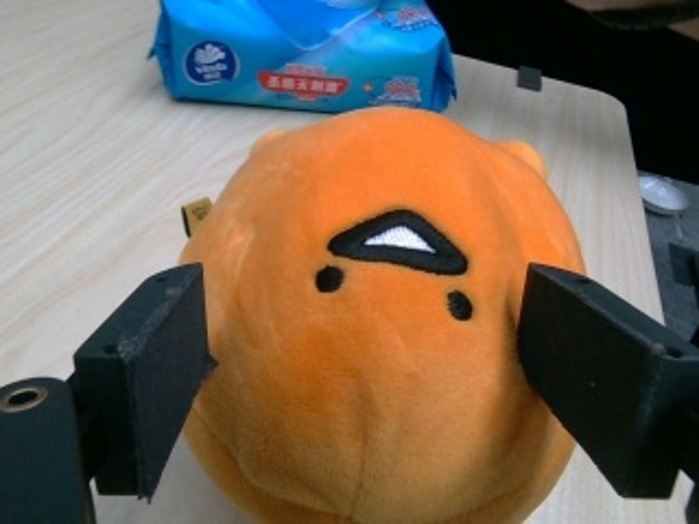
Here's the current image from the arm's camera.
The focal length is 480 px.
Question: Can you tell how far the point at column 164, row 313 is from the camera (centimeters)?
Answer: Roughly 7.3 cm from the viewpoint.

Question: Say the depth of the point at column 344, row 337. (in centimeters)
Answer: That's 8.5 cm.

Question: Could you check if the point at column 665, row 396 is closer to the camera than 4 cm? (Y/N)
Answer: N.

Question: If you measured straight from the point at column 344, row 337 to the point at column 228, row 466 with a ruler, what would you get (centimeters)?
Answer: Close to 4.2 cm.

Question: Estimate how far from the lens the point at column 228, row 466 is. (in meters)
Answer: 0.100 m from the camera.

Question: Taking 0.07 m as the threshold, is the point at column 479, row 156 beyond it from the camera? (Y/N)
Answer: Y.

